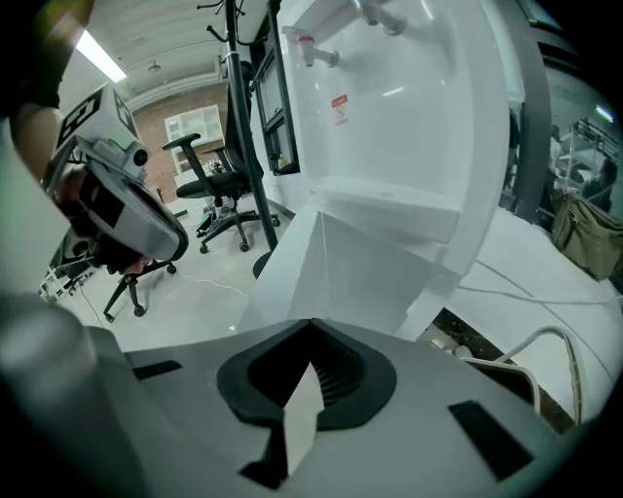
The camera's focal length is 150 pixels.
Question: What's the distance from my viewpoint to pixel (182,178)? (Unit: m)
Answer: 1.903 m.

Question: Tell me the distance from the camera to pixel (222,185). (Unit: m)
Answer: 0.798 m.

Question: How far do you reckon pixel (287,337) is from pixel (182,178)? (Unit: m)
Answer: 3.098 m.

Question: From where the camera is, is pixel (287,337) the more distant one compared to pixel (267,113)? Write 1 for yes and 0 for no.
Answer: 0

Question: distance from camera to pixel (244,302)? (Unit: m)
Answer: 0.599 m.

Question: Along the viewing direction, how far away is pixel (400,195)? (Unit: m)
Answer: 0.129 m.

Question: Estimate how far from the lens pixel (274,119) is. (Unit: m)
Answer: 1.498 m.

